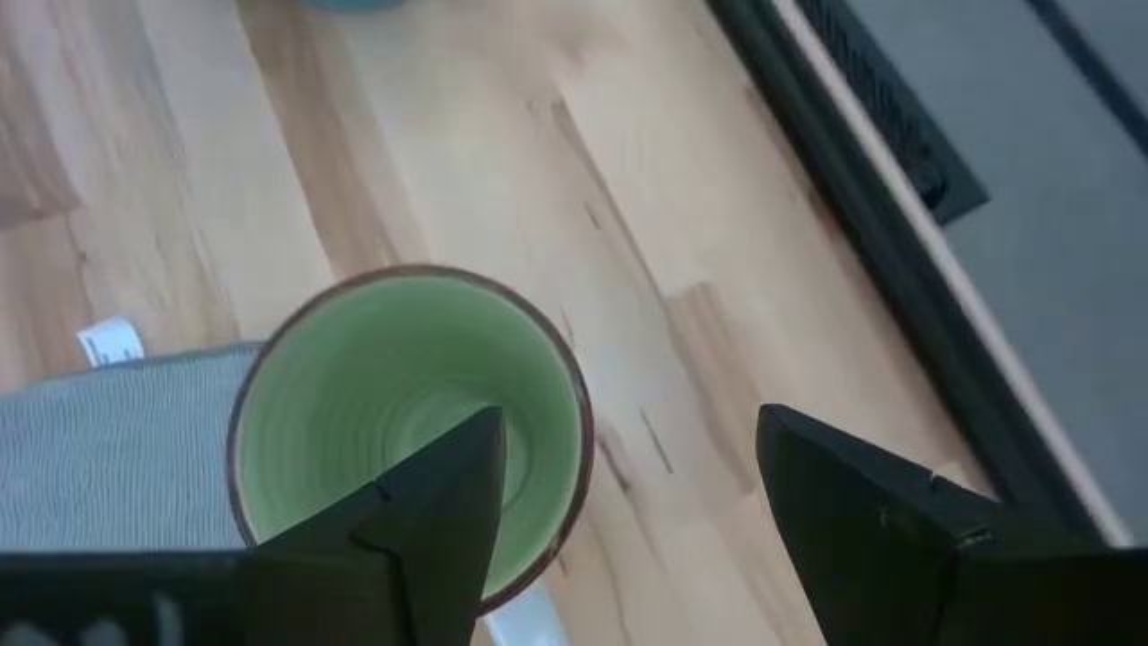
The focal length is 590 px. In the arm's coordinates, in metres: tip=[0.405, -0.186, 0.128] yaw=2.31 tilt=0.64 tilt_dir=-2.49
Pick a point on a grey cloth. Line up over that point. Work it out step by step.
Grey cloth: pixel (113, 431)
Spot straight below the gripper: (607, 442)
Error right in the image ≈ -0.179 m
Error up in the image ≈ 0.009 m
Image right, in the arm's axes = (cos(yaw), sin(yaw)) = (cos(2.31), sin(2.31)) = (-0.674, 0.739)
Image up, in the arm's axes = (-sin(yaw), cos(yaw)) = (-0.739, -0.674)
Move = error right · image right + error up · image up = -0.179 · (-0.674, 0.739) + 0.009 · (-0.739, -0.674) = (0.114, -0.138) m
Goal = tip + move = (0.405, -0.186) + (0.114, -0.138) = (0.519, -0.324) m
Distance to move = √(0.114² + (-0.138)²) = 0.179 m
Lined up before the move (within 0.02 m)? 0.179 ≥ 0.02, so no
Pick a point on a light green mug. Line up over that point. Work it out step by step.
Light green mug: pixel (417, 347)
Spot straight below the gripper: (607, 442)
Error right in the image ≈ -0.055 m
Error up in the image ≈ 0.031 m
Image right, in the arm's axes = (cos(yaw), sin(yaw)) = (cos(2.31), sin(2.31)) = (-0.674, 0.739)
Image up, in the arm's axes = (-sin(yaw), cos(yaw)) = (-0.739, -0.674)
Move = error right · image right + error up · image up = -0.055 · (-0.674, 0.739) + 0.031 · (-0.739, -0.674) = (0.014, -0.062) m
Goal = tip + move = (0.405, -0.186) + (0.014, -0.062) = (0.419, -0.248) m
Distance to move = √(0.014² + (-0.062)²) = 0.064 m
Lined up before the move (within 0.02 m)? 0.064 ≥ 0.02, so no
